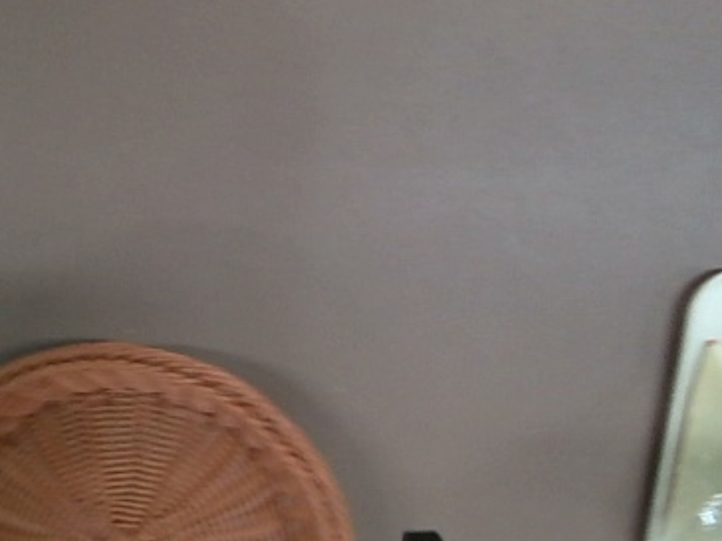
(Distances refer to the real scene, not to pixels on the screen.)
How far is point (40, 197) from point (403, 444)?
289mm

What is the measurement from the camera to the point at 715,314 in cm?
53.2

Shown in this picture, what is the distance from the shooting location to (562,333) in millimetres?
525

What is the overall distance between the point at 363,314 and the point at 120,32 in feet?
0.785

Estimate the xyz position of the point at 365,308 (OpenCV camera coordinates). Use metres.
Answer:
(0.002, 0.025, 0.508)

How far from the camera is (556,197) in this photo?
0.518 m

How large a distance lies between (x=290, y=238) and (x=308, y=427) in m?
0.126

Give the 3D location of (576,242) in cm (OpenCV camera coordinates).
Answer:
(13.9, -1.8, 52.1)

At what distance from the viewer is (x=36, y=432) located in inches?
18.68

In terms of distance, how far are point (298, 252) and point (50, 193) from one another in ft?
0.541

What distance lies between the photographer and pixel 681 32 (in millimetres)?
519

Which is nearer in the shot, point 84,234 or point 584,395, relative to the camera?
point 84,234

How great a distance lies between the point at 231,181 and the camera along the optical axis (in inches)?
19.36

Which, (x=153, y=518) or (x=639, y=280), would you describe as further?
(x=639, y=280)

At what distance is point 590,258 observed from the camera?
0.523 m

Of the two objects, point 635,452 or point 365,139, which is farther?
point 635,452

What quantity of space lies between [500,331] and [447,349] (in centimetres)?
3.7

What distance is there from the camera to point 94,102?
0.479 m

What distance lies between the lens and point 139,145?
484 mm

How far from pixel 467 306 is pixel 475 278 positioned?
0.019 metres

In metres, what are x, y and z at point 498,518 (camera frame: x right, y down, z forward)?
(0.092, 0.168, 0.530)
